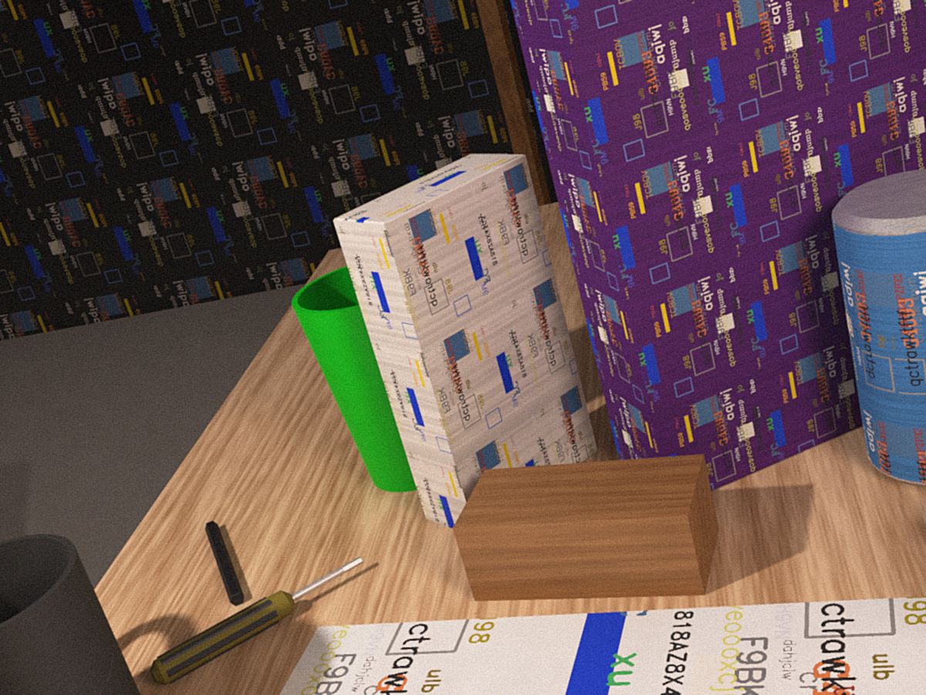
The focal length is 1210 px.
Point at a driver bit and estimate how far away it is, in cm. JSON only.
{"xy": [224, 564], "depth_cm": 59.6}
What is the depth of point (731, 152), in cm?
50.7
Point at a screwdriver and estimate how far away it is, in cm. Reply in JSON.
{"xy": [234, 631], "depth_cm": 53.2}
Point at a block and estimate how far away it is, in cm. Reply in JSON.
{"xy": [589, 530], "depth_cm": 48.7}
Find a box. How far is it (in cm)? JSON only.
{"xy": [468, 327], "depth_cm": 54.8}
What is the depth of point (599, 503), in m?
0.496
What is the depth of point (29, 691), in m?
0.433
